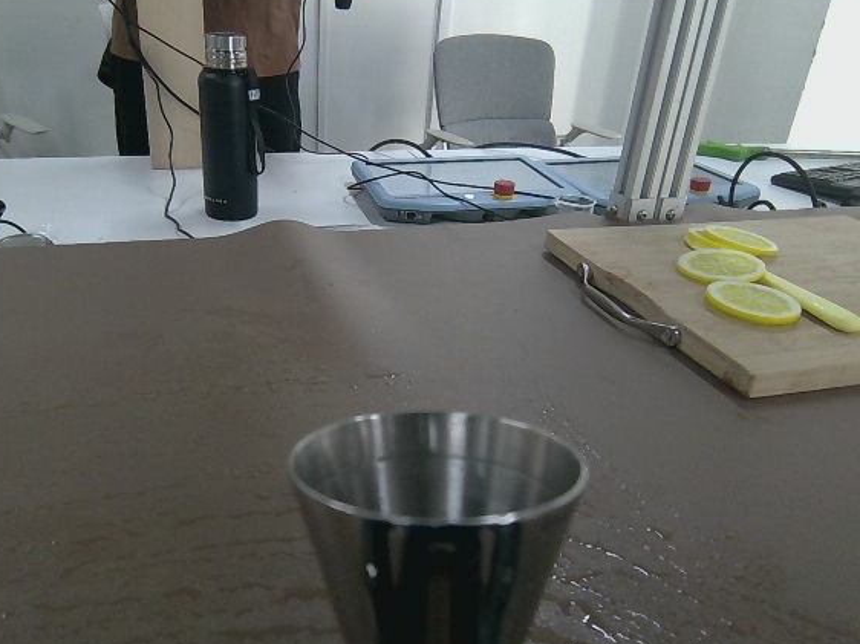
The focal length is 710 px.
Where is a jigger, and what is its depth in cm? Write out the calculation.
Pixel: (406, 551)
Edge pixels: (315, 550), (557, 550)
Size in pixels = 557 - 315 = 242 px
Real size: about 5.3 cm
Depth = focal length * real size / size in pixels = 710 * 5.3 / 242 = 15.5 cm
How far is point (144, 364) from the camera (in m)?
0.405
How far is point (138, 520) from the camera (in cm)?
29.6
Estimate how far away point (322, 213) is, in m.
0.981
